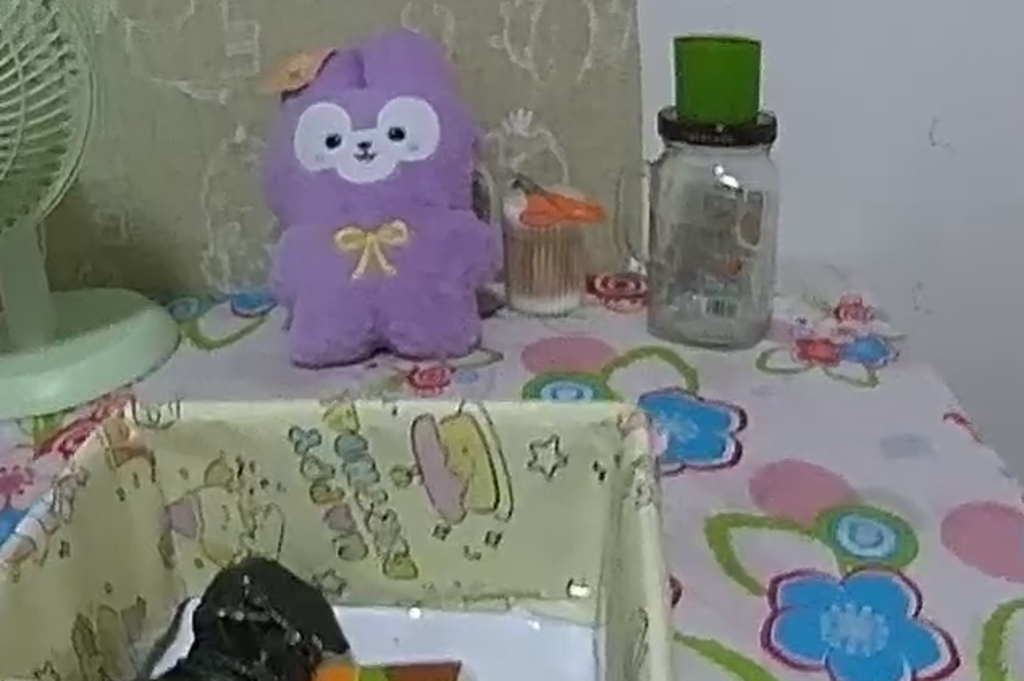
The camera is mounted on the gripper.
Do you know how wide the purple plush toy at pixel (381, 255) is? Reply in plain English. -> Around 125 mm, I'd say.
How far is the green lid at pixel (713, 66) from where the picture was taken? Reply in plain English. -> 514 mm from the camera.
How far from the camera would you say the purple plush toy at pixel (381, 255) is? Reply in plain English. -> Somewhere near 576 mm.
